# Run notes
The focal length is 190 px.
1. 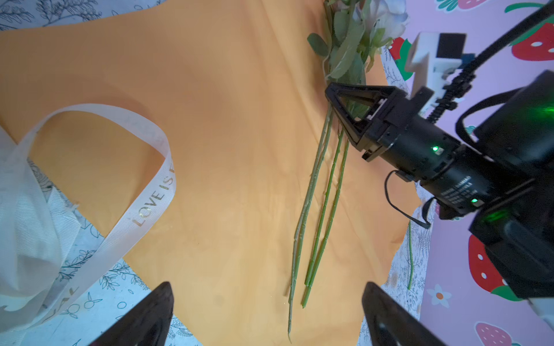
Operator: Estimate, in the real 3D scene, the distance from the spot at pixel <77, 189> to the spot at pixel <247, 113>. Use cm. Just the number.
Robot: 17.1
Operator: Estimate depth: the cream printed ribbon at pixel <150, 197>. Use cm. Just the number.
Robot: 17.7
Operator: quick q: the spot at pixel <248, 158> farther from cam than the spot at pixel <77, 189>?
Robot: Yes
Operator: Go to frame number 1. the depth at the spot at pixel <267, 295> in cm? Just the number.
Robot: 25.9
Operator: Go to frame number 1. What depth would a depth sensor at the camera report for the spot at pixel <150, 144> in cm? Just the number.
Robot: 17.9
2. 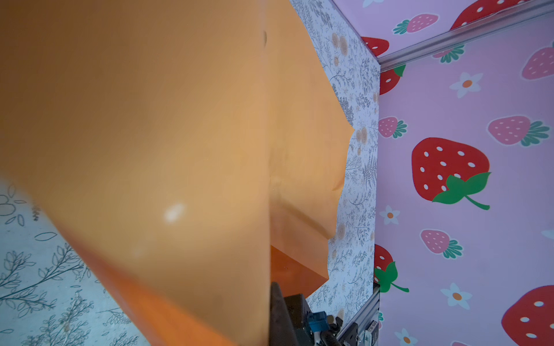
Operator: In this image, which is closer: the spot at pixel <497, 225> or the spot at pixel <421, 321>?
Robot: spot at pixel <497, 225>
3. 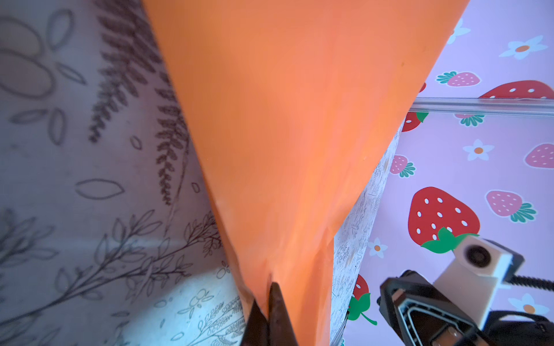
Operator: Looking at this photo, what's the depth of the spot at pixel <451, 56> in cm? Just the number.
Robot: 47.0
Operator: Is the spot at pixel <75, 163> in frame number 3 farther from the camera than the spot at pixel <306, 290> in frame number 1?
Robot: No
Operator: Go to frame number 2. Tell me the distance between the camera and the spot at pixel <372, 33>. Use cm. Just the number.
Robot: 53.4
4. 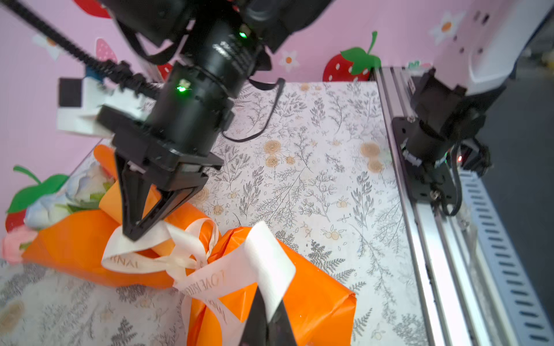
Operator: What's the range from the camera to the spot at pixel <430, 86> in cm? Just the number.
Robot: 27.1
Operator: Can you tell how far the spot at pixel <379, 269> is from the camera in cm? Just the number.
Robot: 28.0
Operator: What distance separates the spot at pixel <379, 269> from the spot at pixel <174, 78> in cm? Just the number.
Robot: 33.0
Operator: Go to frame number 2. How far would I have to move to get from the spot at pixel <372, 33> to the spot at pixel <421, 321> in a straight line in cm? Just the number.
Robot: 81.1
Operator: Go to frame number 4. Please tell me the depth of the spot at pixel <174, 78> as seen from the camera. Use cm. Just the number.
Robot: 15.2
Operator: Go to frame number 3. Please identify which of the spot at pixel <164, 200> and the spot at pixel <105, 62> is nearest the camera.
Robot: spot at pixel <105, 62>
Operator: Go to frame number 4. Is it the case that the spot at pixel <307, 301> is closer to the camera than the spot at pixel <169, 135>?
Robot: No
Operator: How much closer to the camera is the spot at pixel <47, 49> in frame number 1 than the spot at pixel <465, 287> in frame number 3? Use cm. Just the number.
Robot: 7.4
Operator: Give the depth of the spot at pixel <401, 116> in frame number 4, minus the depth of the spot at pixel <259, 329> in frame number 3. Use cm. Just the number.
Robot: 35.5
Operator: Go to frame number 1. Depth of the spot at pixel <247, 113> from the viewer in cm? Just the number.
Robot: 23.7
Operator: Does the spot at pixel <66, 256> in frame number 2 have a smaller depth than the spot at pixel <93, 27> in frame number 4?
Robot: Yes
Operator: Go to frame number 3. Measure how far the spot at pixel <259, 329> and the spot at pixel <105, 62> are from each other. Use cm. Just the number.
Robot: 8.5
